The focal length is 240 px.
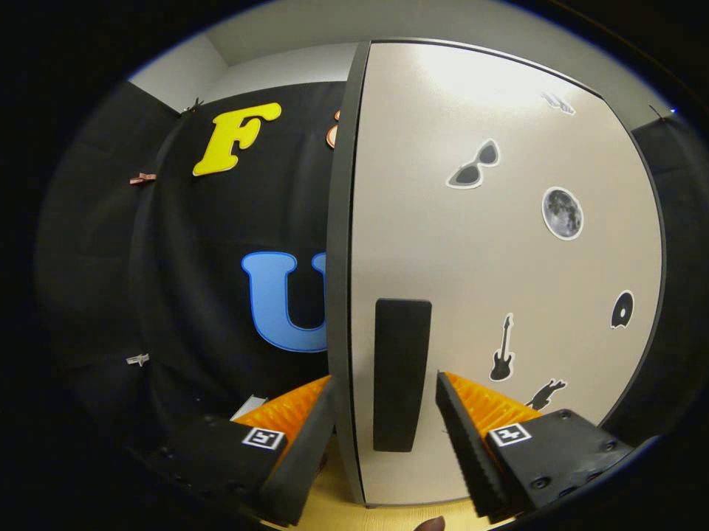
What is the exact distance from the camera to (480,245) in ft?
0.480

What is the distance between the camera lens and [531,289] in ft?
0.457

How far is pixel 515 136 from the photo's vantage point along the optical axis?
13.8 centimetres

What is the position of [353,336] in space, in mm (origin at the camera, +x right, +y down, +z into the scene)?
(-2, 56, 161)

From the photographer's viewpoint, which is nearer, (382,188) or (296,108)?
(382,188)

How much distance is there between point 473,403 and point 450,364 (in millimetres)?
63

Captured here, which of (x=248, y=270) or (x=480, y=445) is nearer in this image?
(x=480, y=445)

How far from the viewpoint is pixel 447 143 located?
0.149m

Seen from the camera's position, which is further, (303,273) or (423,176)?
(303,273)

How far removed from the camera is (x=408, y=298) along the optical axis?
0.154m

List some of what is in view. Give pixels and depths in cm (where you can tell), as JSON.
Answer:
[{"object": "black vertical handle", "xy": [401, 372]}, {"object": "pale cabinet door", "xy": [500, 280], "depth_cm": 14.4}]

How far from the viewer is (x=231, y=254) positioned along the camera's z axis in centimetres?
65.3

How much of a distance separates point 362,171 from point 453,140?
74 millimetres

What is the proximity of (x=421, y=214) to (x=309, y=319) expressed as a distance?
549 millimetres

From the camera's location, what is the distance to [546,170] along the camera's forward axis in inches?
5.26

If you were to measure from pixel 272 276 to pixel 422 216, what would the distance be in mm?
565

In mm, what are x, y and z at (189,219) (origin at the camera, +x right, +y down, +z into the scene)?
(-554, -178, 655)

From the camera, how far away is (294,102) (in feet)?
2.097
